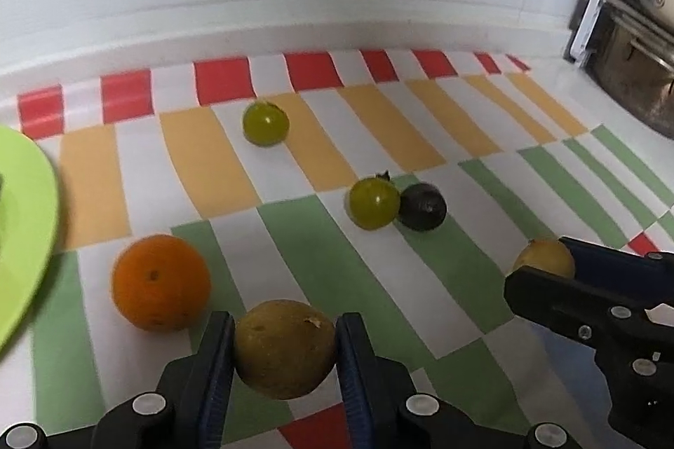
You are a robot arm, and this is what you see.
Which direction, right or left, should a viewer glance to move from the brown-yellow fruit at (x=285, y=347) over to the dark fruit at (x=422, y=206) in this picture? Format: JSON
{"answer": "right"}
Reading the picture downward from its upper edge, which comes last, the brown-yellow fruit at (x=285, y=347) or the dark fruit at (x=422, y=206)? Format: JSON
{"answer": "the brown-yellow fruit"}
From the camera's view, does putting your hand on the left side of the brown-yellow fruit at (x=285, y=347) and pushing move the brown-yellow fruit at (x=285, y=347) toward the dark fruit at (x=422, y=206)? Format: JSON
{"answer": "yes"}
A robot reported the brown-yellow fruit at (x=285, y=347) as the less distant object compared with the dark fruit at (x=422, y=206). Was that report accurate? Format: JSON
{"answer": "yes"}
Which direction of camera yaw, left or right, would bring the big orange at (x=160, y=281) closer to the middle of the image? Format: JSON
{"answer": "left"}
